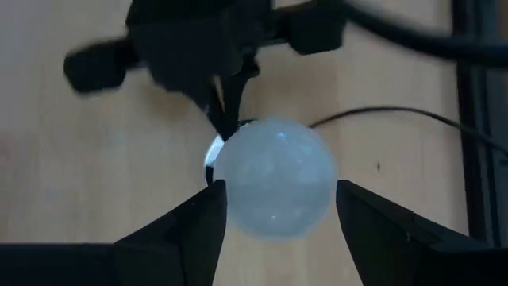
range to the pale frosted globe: 11 centimetres
